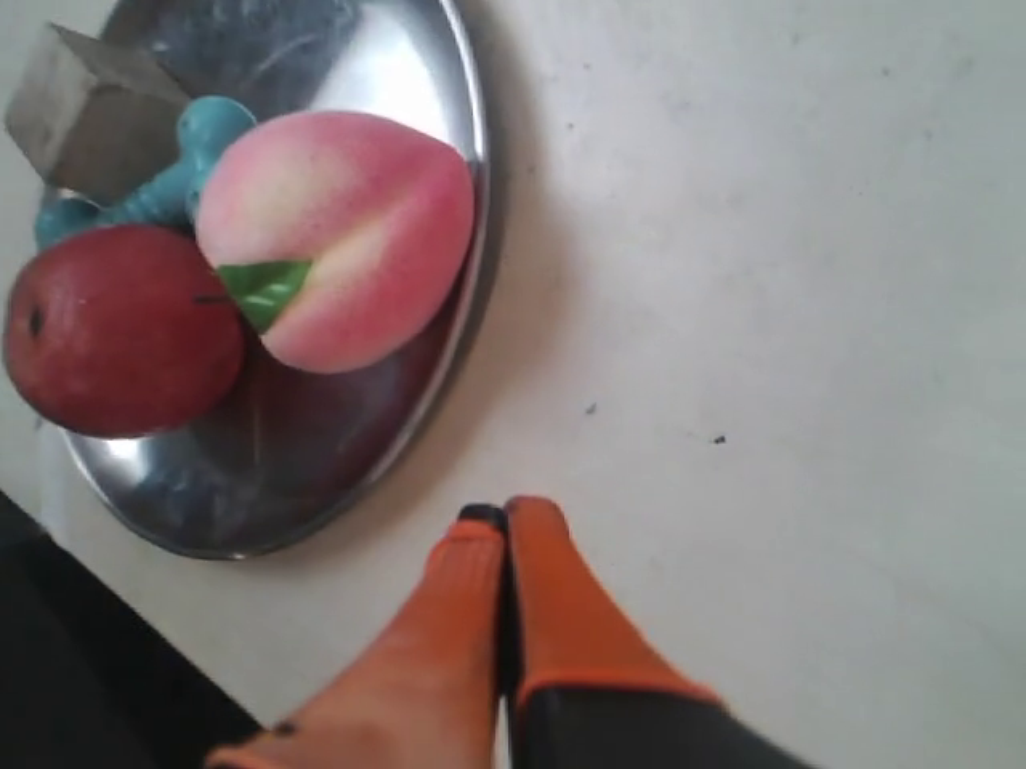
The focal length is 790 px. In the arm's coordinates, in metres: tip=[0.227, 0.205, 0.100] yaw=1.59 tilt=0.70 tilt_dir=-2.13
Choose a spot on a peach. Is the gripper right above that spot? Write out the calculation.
Peach: pixel (347, 207)
Going straight down, the gripper lands at: (732, 480)
Gap right in the image ≈ -0.078 m
Gap up in the image ≈ 0.068 m
Image right, in the arm's axes = (cos(yaw), sin(yaw)) = (cos(1.59), sin(1.59)) = (-0.019, 1.000)
Image up, in the arm's axes = (-sin(yaw), cos(yaw)) = (-1.000, -0.019)
Move = gap right × image right + gap up × image up = -0.078 × (-0.019, 1.000) + 0.068 × (-1.000, -0.019) = (-0.067, -0.079) m
Goal = tip + move = (0.227, 0.205) + (-0.067, -0.079) = (0.160, 0.126) m
Distance to move = √((-0.067)² + (-0.079)²) = 0.104 m
Lined up (within 0.02 m)? 0.104 ≥ 0.02, so no
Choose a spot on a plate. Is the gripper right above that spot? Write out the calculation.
Plate: pixel (244, 481)
Going straight down, the gripper lands at: (732, 480)
Gap right in the image ≈ -0.172 m
Gap up in the image ≈ -0.016 m
Image right, in the arm's axes = (cos(yaw), sin(yaw)) = (cos(1.59), sin(1.59)) = (-0.019, 1.000)
Image up, in the arm's axes = (-sin(yaw), cos(yaw)) = (-1.000, -0.019)
Move = gap right × image right + gap up × image up = -0.172 × (-0.019, 1.000) + (-0.016) × (-1.000, -0.019) = (0.019, -0.172) m
Goal = tip + move = (0.227, 0.205) + (0.019, -0.172) = (0.246, 0.033) m
Distance to move = √(0.019² + (-0.172)²) = 0.173 m
Lined up (within 0.02 m)? 0.173 ≥ 0.02, so no
